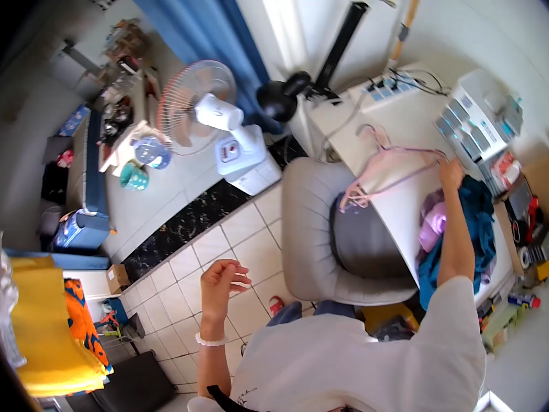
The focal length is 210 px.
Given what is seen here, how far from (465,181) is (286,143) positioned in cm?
116.3

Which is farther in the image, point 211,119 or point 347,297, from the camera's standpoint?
point 211,119

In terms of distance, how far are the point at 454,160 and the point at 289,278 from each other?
0.564 meters

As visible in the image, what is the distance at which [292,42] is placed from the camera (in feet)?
1.551

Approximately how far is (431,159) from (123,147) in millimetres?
2031

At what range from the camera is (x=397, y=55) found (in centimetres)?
56.4

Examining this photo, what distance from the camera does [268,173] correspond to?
1219 millimetres

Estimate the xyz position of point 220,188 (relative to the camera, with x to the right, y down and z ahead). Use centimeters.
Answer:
(-40.0, -12.6, 152.3)

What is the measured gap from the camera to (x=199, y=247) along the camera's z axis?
4.891 feet

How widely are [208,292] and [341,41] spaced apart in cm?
65.5

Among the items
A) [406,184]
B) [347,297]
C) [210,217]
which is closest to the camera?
[406,184]

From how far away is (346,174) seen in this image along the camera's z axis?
83.6 centimetres

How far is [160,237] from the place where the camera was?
160.0 centimetres

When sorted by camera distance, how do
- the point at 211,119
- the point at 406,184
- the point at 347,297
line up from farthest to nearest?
the point at 211,119
the point at 347,297
the point at 406,184

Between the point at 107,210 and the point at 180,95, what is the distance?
1.889 m

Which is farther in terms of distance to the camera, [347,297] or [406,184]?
[347,297]

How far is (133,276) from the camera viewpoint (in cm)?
165.3

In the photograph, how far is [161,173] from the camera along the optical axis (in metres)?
1.641

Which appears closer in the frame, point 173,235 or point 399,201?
point 399,201

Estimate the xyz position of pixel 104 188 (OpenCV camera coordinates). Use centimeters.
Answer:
(-178.5, -18.5, 165.9)

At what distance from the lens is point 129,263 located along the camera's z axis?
166.5 cm

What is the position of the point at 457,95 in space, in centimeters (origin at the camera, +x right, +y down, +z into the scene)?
(49.0, -30.8, 34.4)

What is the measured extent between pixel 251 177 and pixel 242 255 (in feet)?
1.839
